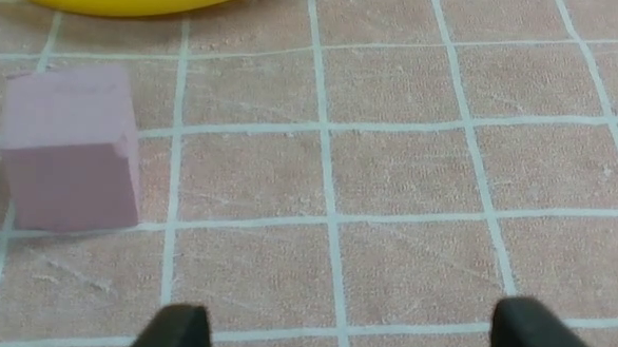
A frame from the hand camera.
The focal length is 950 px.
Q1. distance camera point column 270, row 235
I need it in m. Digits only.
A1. 0.284

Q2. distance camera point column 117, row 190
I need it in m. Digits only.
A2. 0.275

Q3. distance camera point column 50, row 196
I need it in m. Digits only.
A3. 0.274

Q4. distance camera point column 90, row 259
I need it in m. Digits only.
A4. 0.277

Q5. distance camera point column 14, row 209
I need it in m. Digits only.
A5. 0.291

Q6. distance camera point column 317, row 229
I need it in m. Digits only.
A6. 0.285

